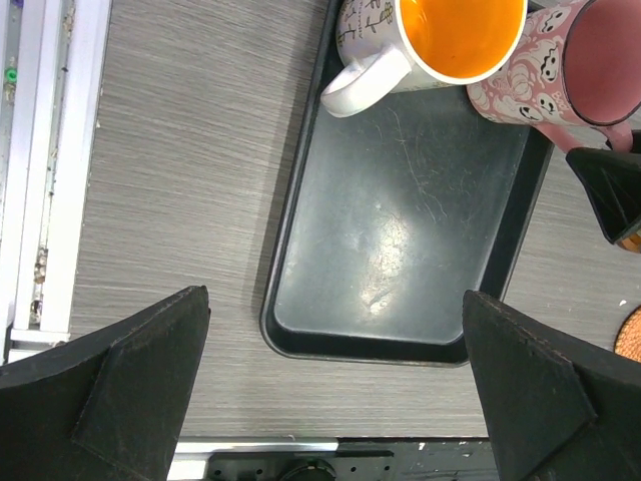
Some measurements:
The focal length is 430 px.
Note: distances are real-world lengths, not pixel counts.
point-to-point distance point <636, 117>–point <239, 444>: 532 millimeters
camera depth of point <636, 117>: 444 millimeters
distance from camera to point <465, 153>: 402 millimeters
